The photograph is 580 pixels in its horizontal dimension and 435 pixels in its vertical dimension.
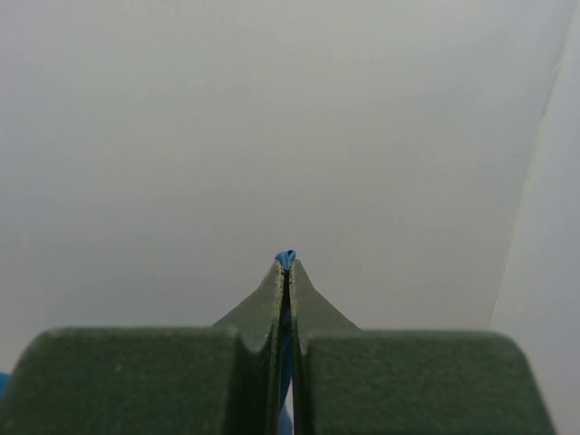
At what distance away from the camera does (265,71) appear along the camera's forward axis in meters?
0.505

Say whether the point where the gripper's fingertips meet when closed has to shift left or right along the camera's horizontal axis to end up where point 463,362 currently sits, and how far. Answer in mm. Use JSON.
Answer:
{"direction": "right", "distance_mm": 17}

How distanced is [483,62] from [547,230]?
10.21 inches

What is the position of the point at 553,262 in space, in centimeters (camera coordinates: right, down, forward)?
(37.7, 5.9, 50.4)

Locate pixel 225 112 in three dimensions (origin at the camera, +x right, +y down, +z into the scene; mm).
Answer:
(-97, -161, 527)

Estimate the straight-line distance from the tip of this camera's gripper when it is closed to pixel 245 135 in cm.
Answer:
42.3

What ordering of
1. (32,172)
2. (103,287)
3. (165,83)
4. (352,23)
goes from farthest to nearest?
1. (103,287)
2. (32,172)
3. (165,83)
4. (352,23)

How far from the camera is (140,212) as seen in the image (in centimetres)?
58.4

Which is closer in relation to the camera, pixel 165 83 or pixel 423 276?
pixel 165 83

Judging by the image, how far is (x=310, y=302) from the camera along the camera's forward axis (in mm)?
97

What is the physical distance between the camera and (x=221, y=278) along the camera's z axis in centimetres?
62.4

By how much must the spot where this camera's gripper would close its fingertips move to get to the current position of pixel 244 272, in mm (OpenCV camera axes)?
(-79, 69, 471)

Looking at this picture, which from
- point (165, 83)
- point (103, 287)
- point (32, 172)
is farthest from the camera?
point (103, 287)

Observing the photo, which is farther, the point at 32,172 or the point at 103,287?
the point at 103,287

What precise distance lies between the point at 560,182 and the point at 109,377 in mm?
611

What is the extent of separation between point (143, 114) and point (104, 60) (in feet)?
0.287

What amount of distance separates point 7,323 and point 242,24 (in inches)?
26.22

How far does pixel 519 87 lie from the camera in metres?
0.509

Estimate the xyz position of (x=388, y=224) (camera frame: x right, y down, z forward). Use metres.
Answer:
(0.161, 0.005, 0.586)

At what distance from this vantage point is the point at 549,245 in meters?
0.510

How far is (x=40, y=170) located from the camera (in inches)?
21.94

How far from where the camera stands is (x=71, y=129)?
535 mm

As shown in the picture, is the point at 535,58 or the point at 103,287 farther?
the point at 103,287

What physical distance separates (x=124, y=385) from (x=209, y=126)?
53.8 centimetres

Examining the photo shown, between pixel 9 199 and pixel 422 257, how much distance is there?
2.267ft

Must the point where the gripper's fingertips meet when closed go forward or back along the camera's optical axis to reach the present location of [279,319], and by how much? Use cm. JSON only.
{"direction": "back", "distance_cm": 6.2}

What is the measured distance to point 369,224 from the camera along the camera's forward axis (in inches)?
23.12
